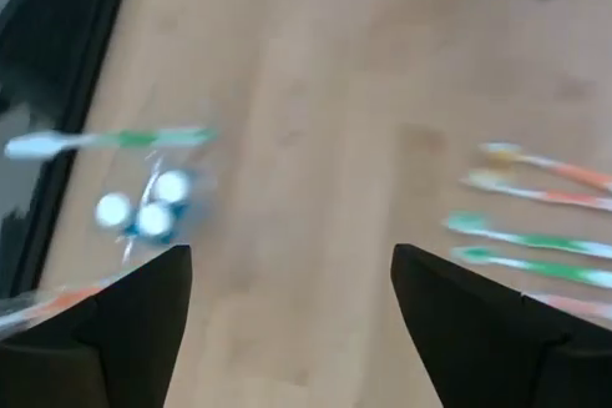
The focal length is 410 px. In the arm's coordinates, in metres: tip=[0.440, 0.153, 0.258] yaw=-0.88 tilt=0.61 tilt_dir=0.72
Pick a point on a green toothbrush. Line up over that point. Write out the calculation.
Green toothbrush: at (111, 142)
Where the gripper would land: (271, 282)
Error right in the picture ≈ -0.151 m
Error up in the picture ≈ 0.130 m
Picture right, in the arm's axes = (cos(yaw), sin(yaw)) = (cos(-0.88), sin(-0.88)) = (0.637, -0.771)
Picture up, in the arm's axes = (-sin(yaw), cos(yaw)) = (0.771, 0.637)
Move = error right × picture right + error up × picture up = -0.151 × (0.637, -0.771) + 0.130 × (0.771, 0.637) = (0.004, 0.199) m
Target = tip + move = (0.440, 0.153) + (0.004, 0.199) = (0.444, 0.352) m
Length of the move = √(0.004² + 0.199²) = 0.199 m
Lined up to begin with (within 0.02 m)? 0.199 ≥ 0.02, so no
